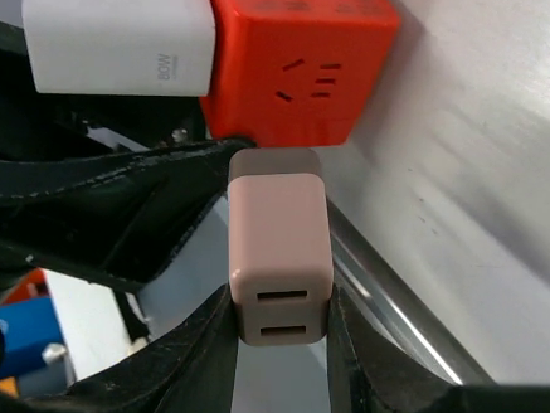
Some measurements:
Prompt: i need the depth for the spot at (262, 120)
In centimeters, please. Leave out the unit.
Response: 18.6

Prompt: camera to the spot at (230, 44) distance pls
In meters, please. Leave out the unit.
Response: 0.159

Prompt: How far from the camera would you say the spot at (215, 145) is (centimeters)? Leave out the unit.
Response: 18.7

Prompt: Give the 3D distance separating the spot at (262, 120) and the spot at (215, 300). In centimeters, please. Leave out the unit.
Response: 8.3

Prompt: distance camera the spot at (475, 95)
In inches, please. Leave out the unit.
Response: 6.3

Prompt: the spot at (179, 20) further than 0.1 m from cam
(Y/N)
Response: Y

